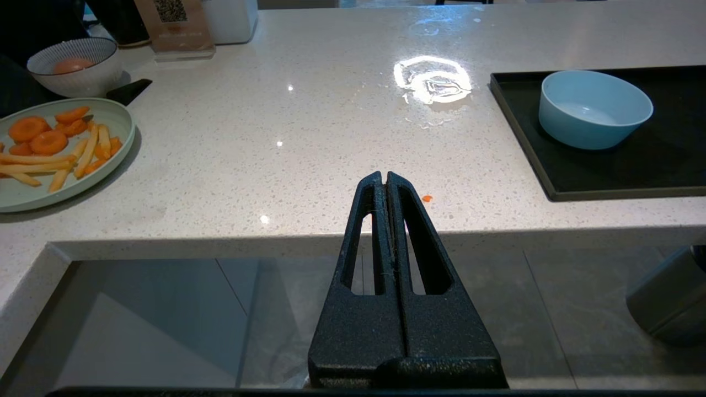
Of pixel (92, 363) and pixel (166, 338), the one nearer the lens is pixel (92, 363).
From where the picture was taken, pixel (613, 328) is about 111.2 cm away.
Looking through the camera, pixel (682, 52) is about 61.7 cm away.
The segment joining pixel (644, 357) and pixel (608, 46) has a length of 94.0 cm.
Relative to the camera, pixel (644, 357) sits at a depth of 105.5 cm.
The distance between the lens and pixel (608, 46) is 63.4 cm.
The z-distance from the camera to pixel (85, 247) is 36.7 cm.
